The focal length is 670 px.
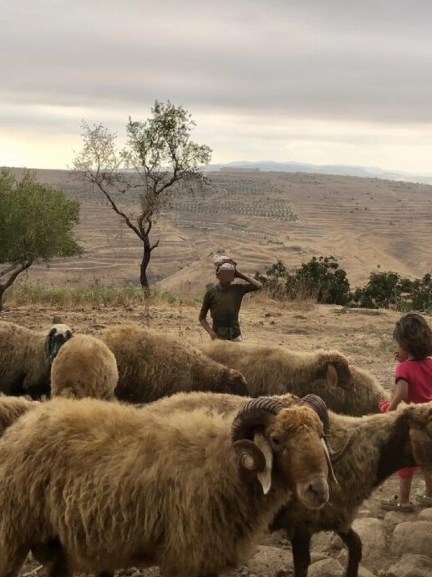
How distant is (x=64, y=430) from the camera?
4.33 meters

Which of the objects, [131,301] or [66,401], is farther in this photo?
[131,301]

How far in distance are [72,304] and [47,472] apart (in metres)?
13.5

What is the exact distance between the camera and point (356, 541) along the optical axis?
5171mm

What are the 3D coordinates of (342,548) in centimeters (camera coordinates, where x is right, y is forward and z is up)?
(112, 591, -230)

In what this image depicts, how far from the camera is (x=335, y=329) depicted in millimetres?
15576

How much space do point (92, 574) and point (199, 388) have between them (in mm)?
3507

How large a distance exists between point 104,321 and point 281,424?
11541mm

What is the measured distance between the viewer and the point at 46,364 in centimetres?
891

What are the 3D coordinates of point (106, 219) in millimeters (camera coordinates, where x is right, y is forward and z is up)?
(-11958, 73510, 7518)

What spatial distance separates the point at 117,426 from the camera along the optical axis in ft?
14.4

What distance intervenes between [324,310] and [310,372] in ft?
32.0

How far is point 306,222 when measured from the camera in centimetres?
7791

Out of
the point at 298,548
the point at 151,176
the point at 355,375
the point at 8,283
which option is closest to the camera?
the point at 298,548

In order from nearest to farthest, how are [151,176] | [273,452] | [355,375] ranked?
[273,452] → [355,375] → [151,176]

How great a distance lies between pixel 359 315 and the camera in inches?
677

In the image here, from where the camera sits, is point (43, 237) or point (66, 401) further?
point (43, 237)

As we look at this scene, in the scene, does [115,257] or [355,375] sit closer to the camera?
[355,375]

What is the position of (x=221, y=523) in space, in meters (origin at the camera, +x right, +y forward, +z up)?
(0.04, 4.06, -1.42)

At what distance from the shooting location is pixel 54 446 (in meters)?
4.28

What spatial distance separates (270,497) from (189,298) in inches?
600

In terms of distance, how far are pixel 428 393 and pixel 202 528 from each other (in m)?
2.97

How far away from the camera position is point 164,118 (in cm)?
2871
